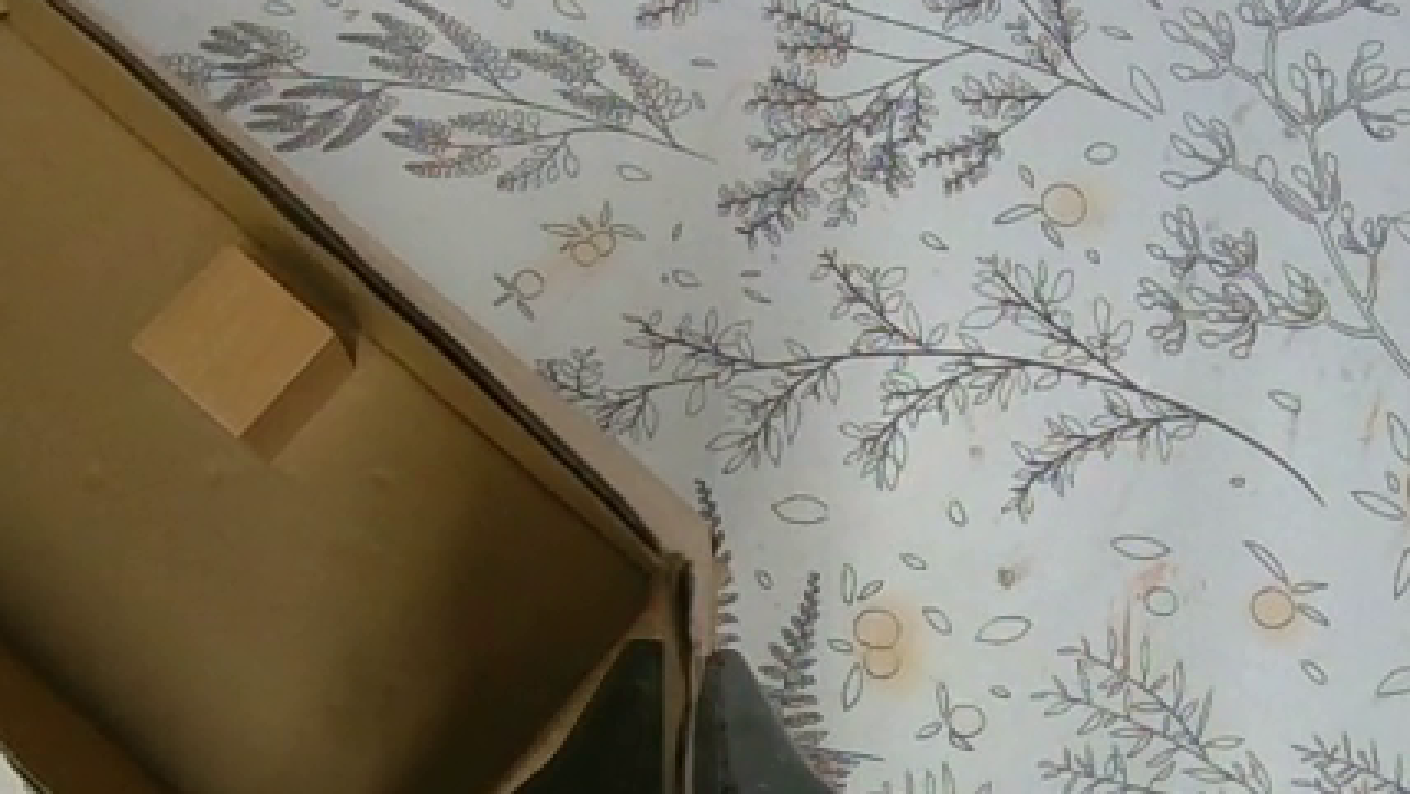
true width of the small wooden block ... 30 mm.
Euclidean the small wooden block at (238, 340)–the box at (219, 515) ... 35 mm.
